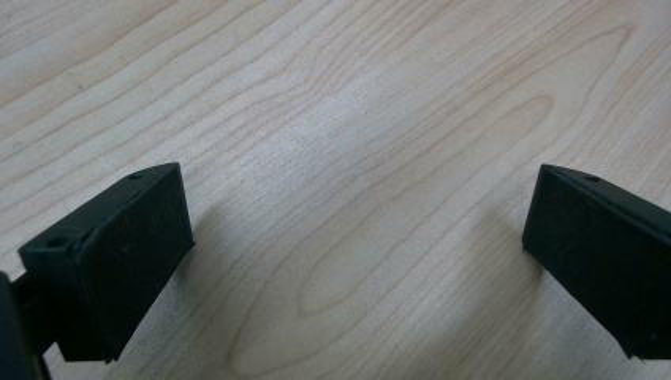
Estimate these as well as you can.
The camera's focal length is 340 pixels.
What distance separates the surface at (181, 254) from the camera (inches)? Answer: About 3.1 inches.
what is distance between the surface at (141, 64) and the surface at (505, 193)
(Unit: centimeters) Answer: About 12.6 centimeters.
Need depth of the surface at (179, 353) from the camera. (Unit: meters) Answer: About 0.084 meters.
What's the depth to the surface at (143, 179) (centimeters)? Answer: About 6.7 centimeters.
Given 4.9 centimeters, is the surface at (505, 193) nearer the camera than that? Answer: No.
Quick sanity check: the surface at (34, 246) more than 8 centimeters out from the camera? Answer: No.
